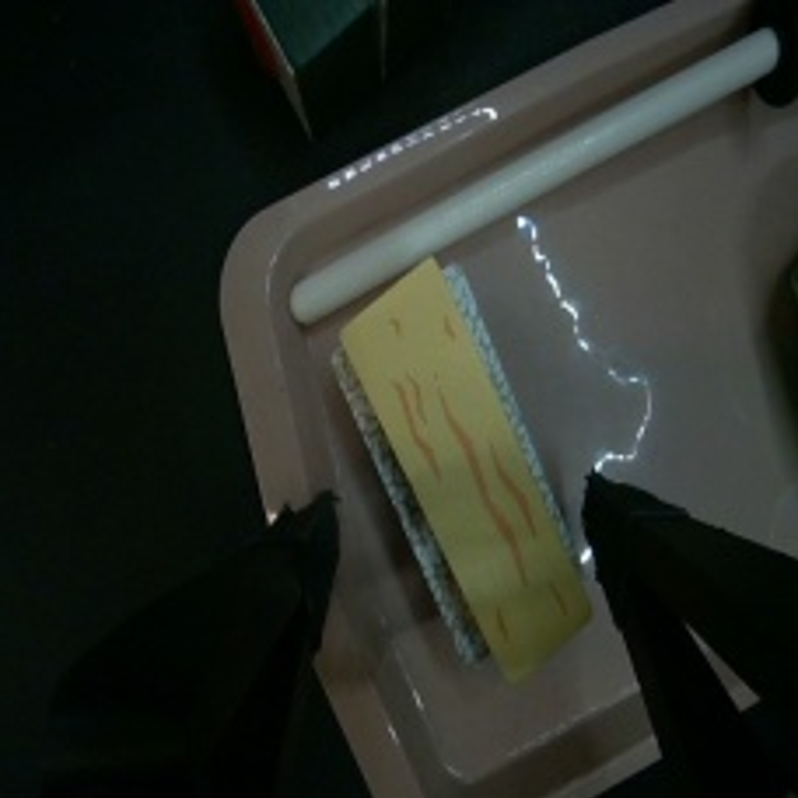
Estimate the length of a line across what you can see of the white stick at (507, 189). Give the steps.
Real span ≈ 13.9 cm
Edges: (293, 307), (778, 42)
Span in the image = √((778 - 293)² + (307 - 42)²) = 553 px
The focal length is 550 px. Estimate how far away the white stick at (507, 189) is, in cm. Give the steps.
Depth = focal length × real span / span in the image = 550 × 13.9 / 553 = 13.8 cm
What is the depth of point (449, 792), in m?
0.157
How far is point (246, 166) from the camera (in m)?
0.146
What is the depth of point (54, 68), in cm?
14.1
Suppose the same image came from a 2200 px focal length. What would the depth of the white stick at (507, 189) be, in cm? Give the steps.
Depth = focal length × real span / span in the image = 2200 × 13.9 / 553 = 55.3 cm
